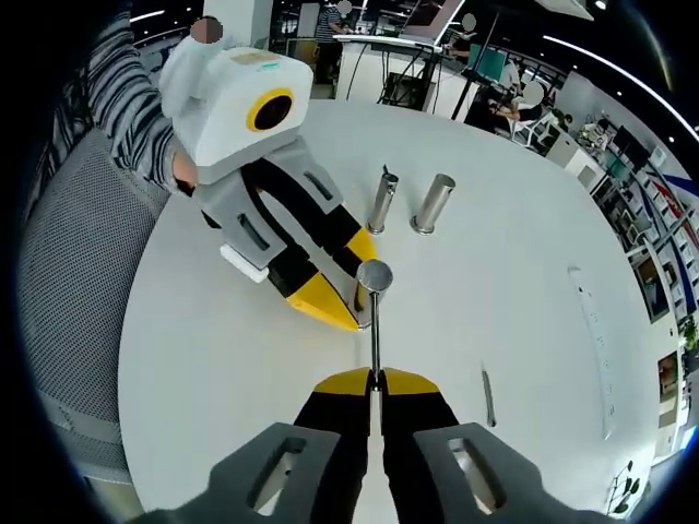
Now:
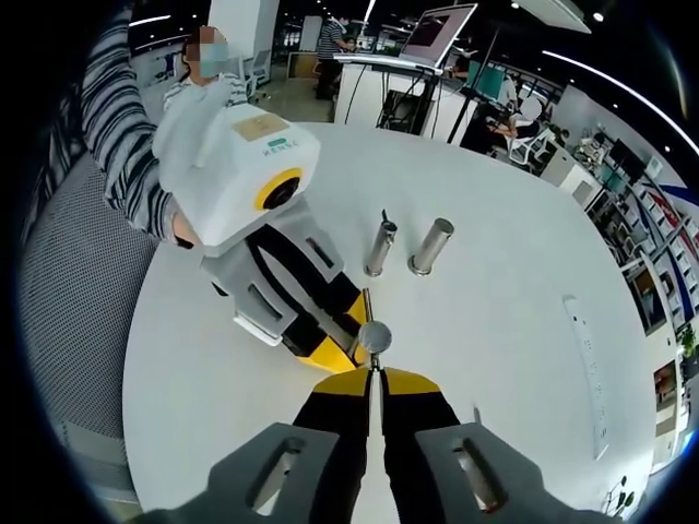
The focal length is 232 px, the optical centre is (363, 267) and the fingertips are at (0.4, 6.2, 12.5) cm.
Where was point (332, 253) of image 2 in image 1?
[331, 187]
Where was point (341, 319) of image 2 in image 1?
[340, 256]
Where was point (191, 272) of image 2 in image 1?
[194, 230]
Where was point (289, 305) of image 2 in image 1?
[279, 235]
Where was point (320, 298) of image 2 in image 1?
[318, 234]
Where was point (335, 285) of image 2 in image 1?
[334, 216]
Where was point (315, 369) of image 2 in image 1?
[308, 317]
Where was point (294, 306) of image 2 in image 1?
[284, 237]
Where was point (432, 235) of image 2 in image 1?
[433, 191]
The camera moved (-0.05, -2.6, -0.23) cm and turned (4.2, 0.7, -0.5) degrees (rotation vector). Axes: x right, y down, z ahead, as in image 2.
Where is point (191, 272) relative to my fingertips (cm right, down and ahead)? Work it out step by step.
Same point in image 1: (194, 230)
Lens distortion: too large to triangulate
Depth ≈ 18.9 cm
Right of the camera ≈ -17.6 cm
Down from the camera ≈ 0.5 cm
From the fingertips = (right, down, depth) − fingertips = (-17.6, 0.5, 18.9) − (0.4, 6.2, 12.5) = (-18.0, -5.7, 6.4) cm
Is that point where the fingertips would close? no
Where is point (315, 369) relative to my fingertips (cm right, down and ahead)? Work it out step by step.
Same point in image 1: (308, 317)
Lens distortion: too large to triangulate
Depth ≈ 16.6 cm
Right of the camera ≈ -3.8 cm
Down from the camera ≈ 8.0 cm
From the fingertips = (right, down, depth) − fingertips = (-3.8, 8.0, 16.6) − (0.4, 6.2, 12.5) = (-4.2, 1.8, 4.1) cm
Is that point where the fingertips would close? no
